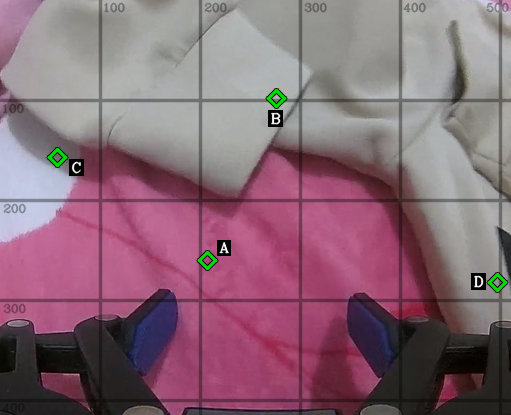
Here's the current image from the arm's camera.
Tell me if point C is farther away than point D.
yes

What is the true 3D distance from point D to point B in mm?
145

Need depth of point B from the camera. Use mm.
206

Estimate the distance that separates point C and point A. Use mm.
101

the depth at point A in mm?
181

